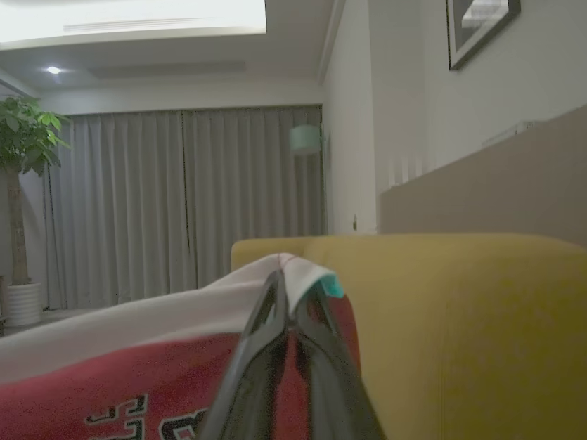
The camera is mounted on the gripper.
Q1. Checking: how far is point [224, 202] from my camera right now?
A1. 3.83 metres

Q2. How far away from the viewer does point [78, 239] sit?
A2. 3.74 metres

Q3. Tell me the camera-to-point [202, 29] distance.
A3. 3.05 metres

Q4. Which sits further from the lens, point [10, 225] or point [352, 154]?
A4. Point [10, 225]

